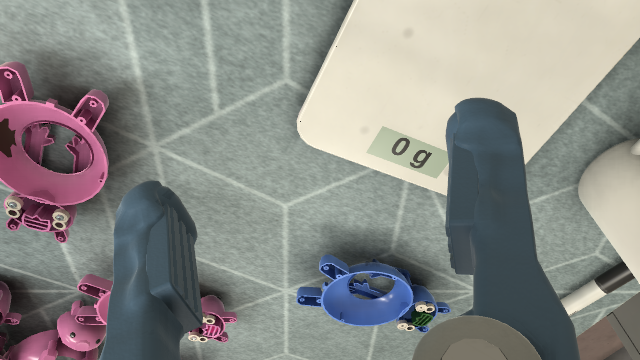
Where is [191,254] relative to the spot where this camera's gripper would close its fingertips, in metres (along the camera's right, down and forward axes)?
(-0.031, 0.022, -0.007)

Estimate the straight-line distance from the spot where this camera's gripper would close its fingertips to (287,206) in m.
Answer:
0.248

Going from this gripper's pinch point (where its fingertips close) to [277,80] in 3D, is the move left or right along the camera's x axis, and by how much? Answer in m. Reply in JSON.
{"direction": "left", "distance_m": 0.026}

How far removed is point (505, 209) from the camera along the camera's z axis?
8.4 centimetres

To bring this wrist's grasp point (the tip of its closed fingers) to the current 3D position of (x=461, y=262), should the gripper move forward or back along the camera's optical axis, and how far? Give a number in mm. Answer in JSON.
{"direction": "back", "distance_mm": 33}

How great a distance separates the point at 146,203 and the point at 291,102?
207 millimetres

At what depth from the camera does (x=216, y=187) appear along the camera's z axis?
1.161 feet

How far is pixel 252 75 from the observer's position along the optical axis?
29.6 centimetres

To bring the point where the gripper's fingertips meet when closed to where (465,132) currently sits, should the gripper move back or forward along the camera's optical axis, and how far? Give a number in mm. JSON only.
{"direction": "back", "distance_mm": 23}

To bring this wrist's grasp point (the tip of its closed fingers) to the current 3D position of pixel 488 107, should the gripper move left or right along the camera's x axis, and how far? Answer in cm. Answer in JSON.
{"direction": "right", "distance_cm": 4.1}

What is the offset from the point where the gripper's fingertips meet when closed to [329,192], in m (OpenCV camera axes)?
(0.010, 0.012, 0.238)

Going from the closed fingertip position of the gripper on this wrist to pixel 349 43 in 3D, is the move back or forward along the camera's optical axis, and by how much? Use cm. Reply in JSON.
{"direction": "forward", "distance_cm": 14.3}

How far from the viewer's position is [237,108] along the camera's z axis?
1.020 feet

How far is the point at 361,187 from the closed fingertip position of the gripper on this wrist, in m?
0.239

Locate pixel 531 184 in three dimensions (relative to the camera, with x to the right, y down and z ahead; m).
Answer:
(0.173, 0.004, 0.363)

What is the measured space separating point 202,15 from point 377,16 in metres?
0.106

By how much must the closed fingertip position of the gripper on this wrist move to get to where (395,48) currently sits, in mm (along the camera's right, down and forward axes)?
(48, -78, 146)

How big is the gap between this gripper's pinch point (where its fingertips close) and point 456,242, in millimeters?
48

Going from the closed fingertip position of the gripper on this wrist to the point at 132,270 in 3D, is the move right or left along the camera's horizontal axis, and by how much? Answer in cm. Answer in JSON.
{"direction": "left", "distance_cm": 4.1}

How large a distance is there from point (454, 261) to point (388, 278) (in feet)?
1.149
